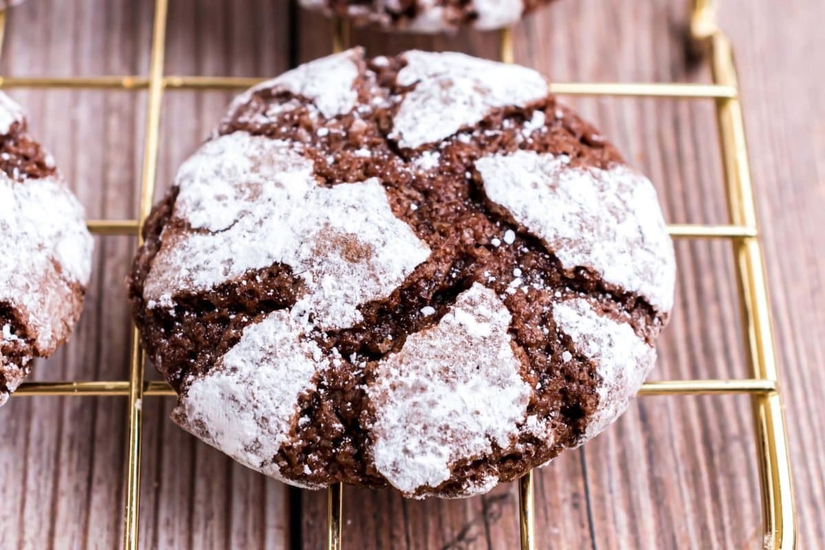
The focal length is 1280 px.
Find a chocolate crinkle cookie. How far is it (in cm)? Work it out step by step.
Position in the image: (401, 276)
Opposite edges: (133, 289), (673, 264)
Size in the image = √((673 − 133)² + (289 − 264)²) = 541 px
Actual size ≈ 6.4 cm
Depth = focal length × actual size ÷ size in the image = 1280 × 6.4 ÷ 541 = 15.1 cm
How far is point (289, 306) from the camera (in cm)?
14.9
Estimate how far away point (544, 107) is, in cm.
16.3
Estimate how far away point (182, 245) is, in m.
0.153
